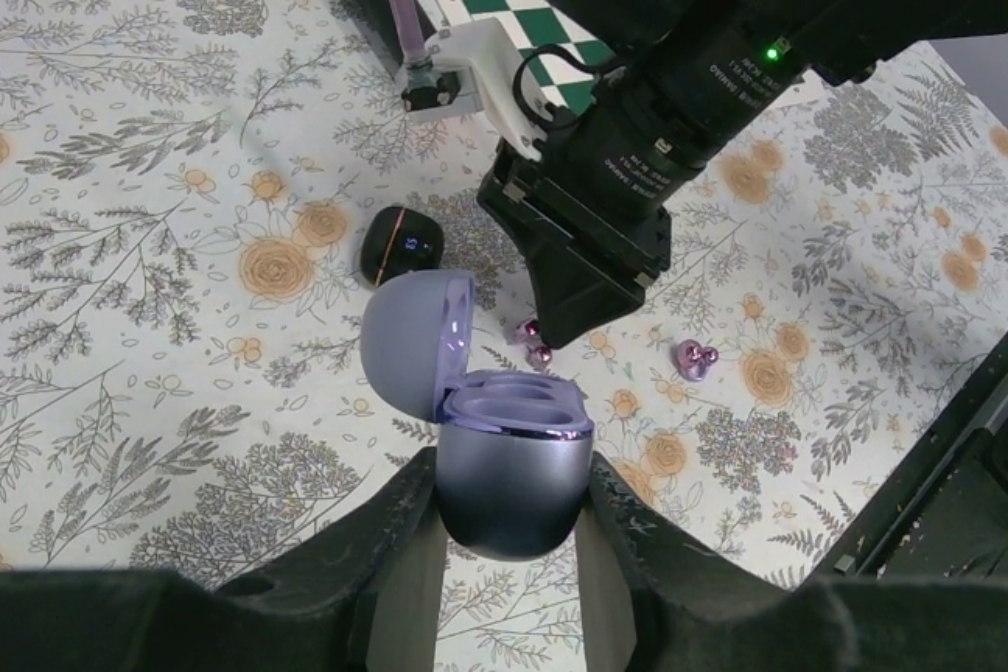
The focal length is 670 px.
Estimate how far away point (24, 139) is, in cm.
35.6
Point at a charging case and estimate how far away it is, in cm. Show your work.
Position in the image: (509, 416)
Endpoints: (414, 272), (558, 545)
Apparent size = sqrt((558 - 414)**2 + (545 - 272)**2) = 309 px
True size ~ 5.3 cm
Distance = focal length * true size / apparent size = 670 * 5.3 / 309 = 11.5 cm
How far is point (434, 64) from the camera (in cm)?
29.0
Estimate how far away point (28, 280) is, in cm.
33.1
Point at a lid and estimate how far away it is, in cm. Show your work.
Position in the image: (417, 318)
Endpoints: (406, 412), (423, 270)
Apparent size = sqrt((423 - 406)**2 + (412 - 270)**2) = 143 px
True size ~ 2.4 cm
Distance = focal length * true size / apparent size = 670 * 2.4 / 143 = 11.2 cm
